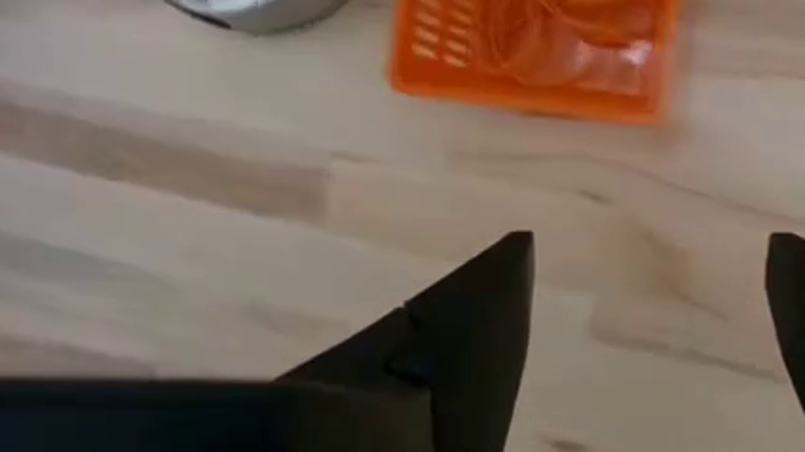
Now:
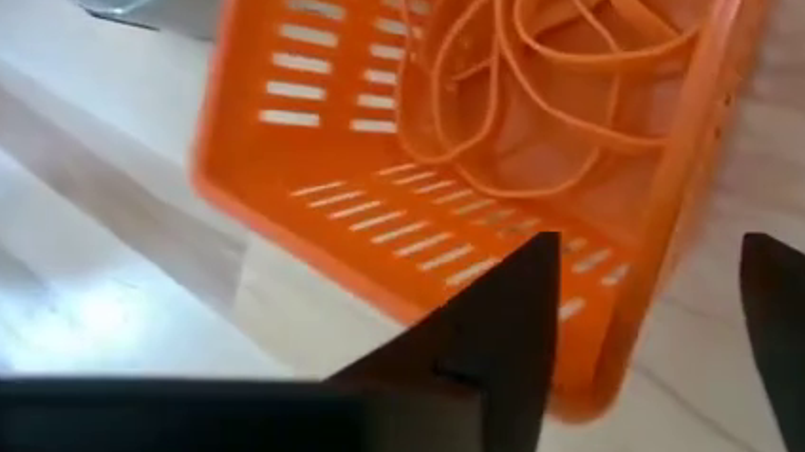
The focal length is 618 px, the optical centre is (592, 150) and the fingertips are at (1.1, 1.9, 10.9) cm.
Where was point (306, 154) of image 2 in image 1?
[433, 71]
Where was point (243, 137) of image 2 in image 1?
[409, 58]
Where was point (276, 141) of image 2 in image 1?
[420, 63]
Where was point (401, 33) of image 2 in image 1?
[465, 5]
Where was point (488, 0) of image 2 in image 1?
out of view
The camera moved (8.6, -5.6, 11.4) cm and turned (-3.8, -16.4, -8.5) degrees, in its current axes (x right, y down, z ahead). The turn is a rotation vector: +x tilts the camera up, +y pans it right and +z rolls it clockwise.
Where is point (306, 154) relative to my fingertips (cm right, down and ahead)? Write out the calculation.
Same point in image 1: (433, 71)
Lens distortion: small
Corrected for the turn = (433, 71) rotated by (3.8, 16.4, 8.5) degrees = (628, 22)
Disparity in x = 628 - 306 = 322 px
Pixels from centre = 628 - 592 = 36 px
Depth = (focal length * move right - pixels from centre * move ahead) / disparity = (618 * 8.6 - 36 * 11.4) / 322 = (5314.8 - 410.4) / 322 = 4904.4 / 322 = 15.2 cm
Right of the camera = (x - centre x) * depth / focal length = (306 - 592) * 15.2 / 618 = -7.0 cm
Down from the camera = (y - centre y) * depth / focal length = (154 - 150) * 15.2 / 618 = 0.1 cm
From the fingertips = (right, down, depth) - fingertips = (-7.0, 0.1, 15.2) - (1.1, 1.9, 10.9) = (-8.1, -1.8, 4.3) cm
Would closing now pinch that exact spot? no
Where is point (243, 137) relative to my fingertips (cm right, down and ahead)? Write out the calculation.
Same point in image 1: (409, 58)
Lens distortion: small
Corrected for the turn = (409, 58) rotated by (3.8, 16.4, 8.5) degrees = (607, 7)
Disparity in x = 607 - 243 = 364 px
Pixels from centre = 607 - 592 = 15 px
Depth = (focal length * move right - pixels from centre * move ahead) / disparity = (618 * 8.6 - 15 * 11.4) / 364 = (5314.8 - 171) / 364 = 5143.8 / 364 = 14.1 cm
Right of the camera = (x - centre x) * depth / focal length = (243 - 592) * 14.1 / 618 = -8.0 cm
Down from the camera = (y - centre y) * depth / focal length = (137 - 150) * 14.1 / 618 = -0.3 cm
From the fingertips = (right, down, depth) - fingertips = (-8.0, -0.3, 14.1) - (1.1, 1.9, 10.9) = (-9.1, -2.2, 3.2) cm
Would closing now pinch that exact spot? no
